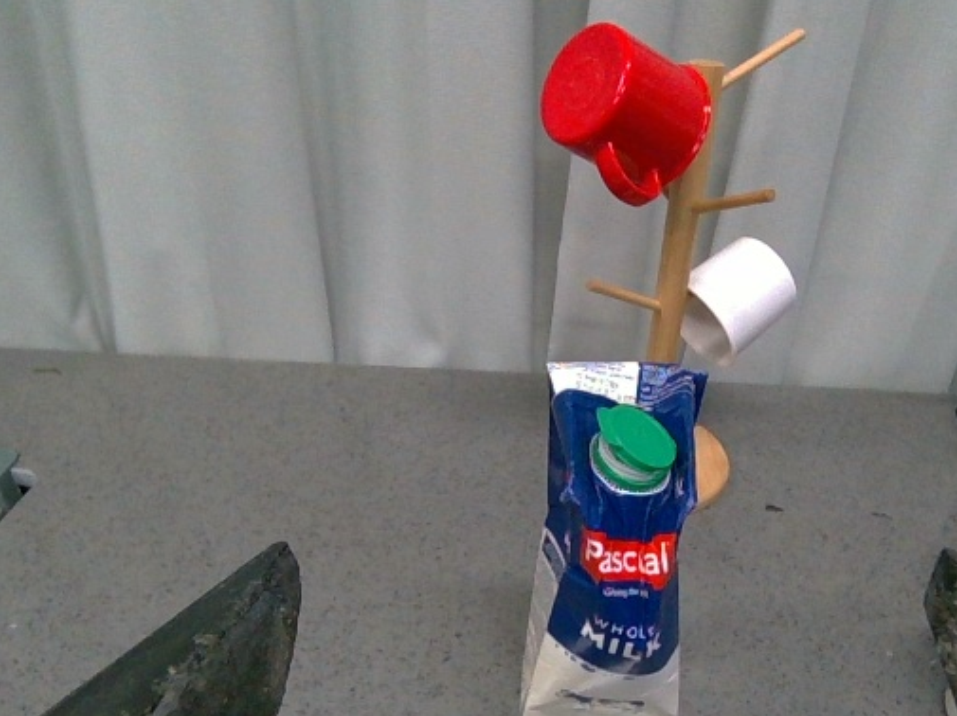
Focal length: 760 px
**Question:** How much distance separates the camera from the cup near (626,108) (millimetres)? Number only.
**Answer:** 387

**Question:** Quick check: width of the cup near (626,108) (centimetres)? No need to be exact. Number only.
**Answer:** 9

